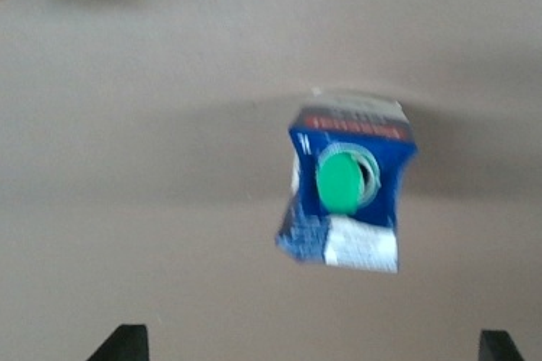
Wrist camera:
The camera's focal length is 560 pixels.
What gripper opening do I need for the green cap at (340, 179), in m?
About 0.025 metres, judging by the image.
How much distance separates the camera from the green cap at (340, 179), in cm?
About 29.3 centimetres from the camera.
